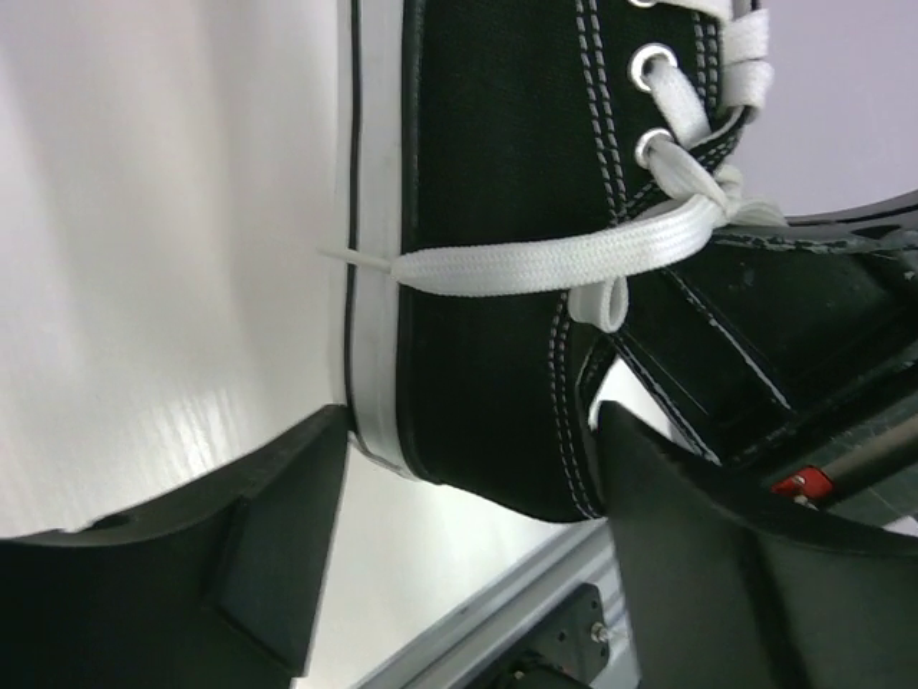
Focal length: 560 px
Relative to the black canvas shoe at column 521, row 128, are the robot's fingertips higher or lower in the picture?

lower

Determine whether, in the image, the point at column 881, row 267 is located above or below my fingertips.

above

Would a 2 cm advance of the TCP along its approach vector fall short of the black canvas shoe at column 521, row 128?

yes

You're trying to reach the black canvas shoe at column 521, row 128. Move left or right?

right

